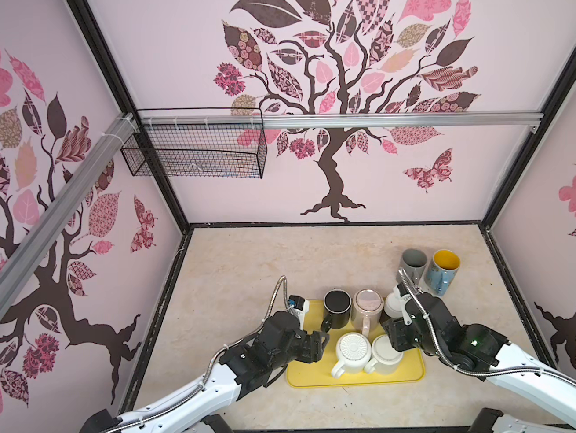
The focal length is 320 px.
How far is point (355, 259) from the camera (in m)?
1.133
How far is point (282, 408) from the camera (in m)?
0.822
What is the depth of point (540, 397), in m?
0.476
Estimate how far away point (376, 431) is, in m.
0.792
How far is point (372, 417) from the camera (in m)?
0.805
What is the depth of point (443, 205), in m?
1.226
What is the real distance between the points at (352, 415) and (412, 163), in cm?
81.7
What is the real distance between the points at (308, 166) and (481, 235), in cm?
69.8
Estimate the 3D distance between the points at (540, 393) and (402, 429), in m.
0.421
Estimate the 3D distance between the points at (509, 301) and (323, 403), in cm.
67.2
